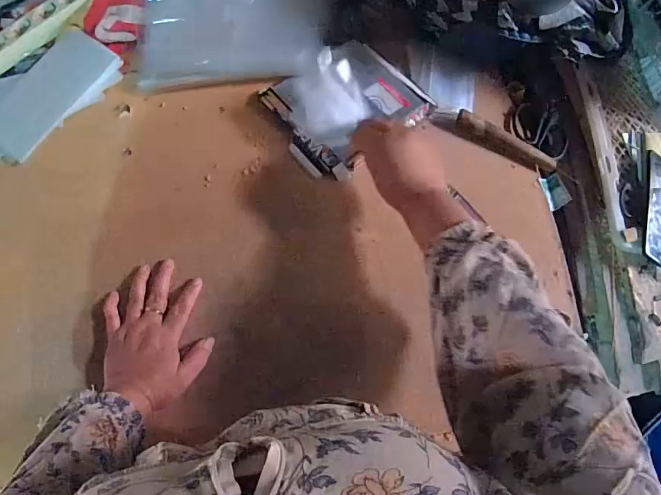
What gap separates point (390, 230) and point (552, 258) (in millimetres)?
212

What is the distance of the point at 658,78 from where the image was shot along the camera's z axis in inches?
23.20

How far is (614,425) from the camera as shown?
0.241 metres

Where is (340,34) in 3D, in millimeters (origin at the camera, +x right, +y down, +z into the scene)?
(20, -300, 613)

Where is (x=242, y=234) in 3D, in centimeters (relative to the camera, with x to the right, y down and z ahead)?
(-9.7, -1.5, 51.6)

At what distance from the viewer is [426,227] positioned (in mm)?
441

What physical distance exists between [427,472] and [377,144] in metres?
0.329

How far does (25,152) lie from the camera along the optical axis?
1.667 feet

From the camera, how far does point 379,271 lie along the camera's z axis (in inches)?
20.21

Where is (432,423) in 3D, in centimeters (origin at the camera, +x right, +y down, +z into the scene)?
(11.2, 18.4, 47.1)

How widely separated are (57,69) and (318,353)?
51.1 cm

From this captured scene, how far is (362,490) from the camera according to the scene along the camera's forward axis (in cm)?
21.3

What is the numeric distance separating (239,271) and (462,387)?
0.268 meters

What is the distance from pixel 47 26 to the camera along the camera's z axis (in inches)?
21.49

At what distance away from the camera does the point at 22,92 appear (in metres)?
0.522

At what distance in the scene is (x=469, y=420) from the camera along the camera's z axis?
13.26 inches
